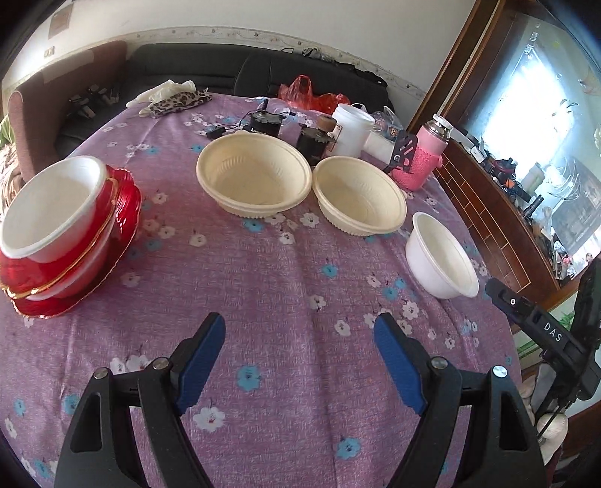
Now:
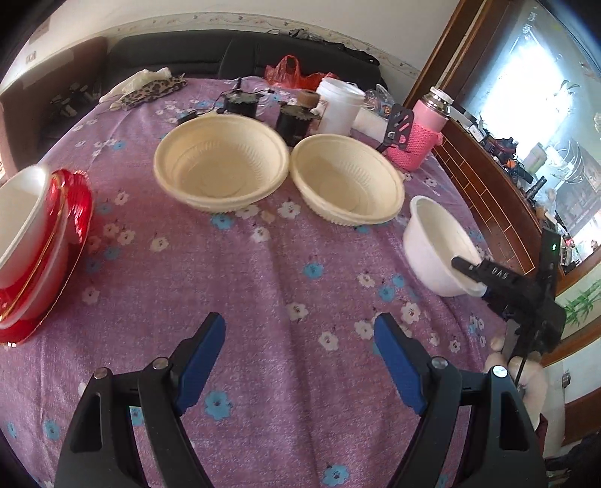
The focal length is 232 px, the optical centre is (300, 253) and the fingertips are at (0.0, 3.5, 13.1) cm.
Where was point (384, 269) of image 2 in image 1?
[388, 273]
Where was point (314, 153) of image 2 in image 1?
[331, 172]
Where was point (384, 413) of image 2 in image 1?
[389, 393]
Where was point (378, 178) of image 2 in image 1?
[384, 195]
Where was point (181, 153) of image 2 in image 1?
[218, 163]
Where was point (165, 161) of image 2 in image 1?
[205, 169]
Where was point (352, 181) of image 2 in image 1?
[362, 198]
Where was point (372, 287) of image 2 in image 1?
[378, 287]
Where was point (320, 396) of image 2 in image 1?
[336, 373]
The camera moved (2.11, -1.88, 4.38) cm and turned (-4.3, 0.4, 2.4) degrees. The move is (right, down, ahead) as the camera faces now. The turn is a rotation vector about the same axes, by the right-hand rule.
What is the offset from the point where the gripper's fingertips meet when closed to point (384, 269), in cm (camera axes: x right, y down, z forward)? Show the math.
Same point in image 1: (388, 273)
Lens distortion: small
Corrected for the turn = (388, 273) rotated by (4.3, -0.4, -2.4) degrees = (386, 252)
Disparity in y = 252 - 269 = -17 px
Pixels from centre = 252 - 253 = -1 px
Depth = (focal length · move down - pixels from centre · move ahead) / disparity = (232 · (-1.88) - (-1) · 4.38) / (-17) = (-436.16 - (-4.38)) / (-17) = -431.78 / (-17) = 25.4 cm
Right of the camera ≈ 9.7 cm
Down from the camera ≈ 1.9 cm
Offset = (right, down, depth) - fingertips = (9.7, 1.9, 25.4) - (0.0, 3.5, 13.1) = (9.7, -1.6, 12.3) cm
If I closed now, would that point be between the fingertips? no
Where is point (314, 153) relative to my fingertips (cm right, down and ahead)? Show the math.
Same point in image 1: (331, 172)
Lens distortion: too large to triangulate
Estimated depth ≈ 28.4 cm
Right of the camera ≈ 1.8 cm
Down from the camera ≈ -13.1 cm
Offset = (right, down, depth) - fingertips = (1.8, -13.1, 28.4) - (0.0, 3.5, 13.1) = (1.8, -16.6, 15.3) cm
If I closed now, would that point be between the fingertips? no
